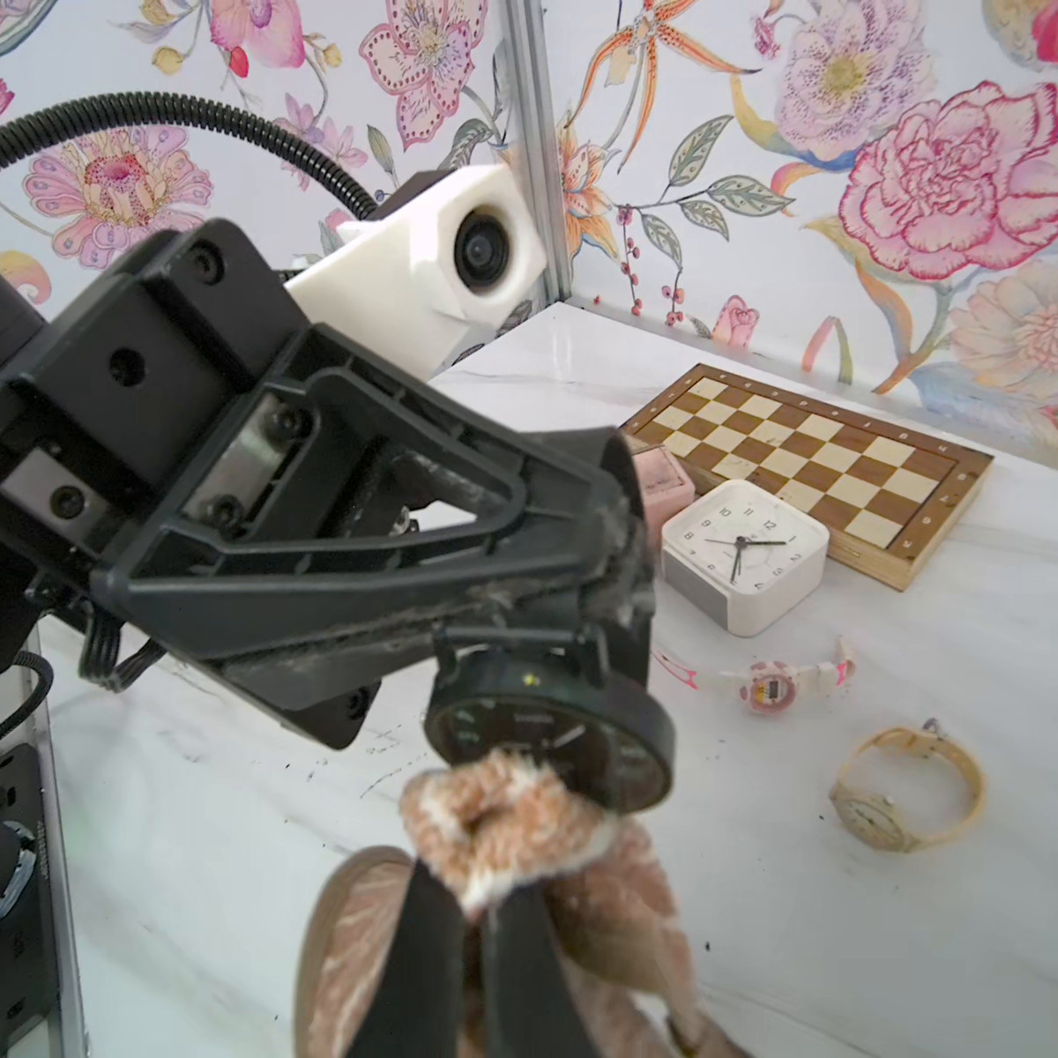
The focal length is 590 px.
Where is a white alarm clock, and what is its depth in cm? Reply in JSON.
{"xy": [741, 545], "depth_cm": 41.3}
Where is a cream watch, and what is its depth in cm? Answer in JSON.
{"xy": [870, 817], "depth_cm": 30.5}
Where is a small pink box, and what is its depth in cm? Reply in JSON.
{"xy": [665, 487], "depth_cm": 44.3}
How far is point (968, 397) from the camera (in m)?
0.512
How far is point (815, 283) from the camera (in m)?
0.575
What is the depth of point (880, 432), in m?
0.465
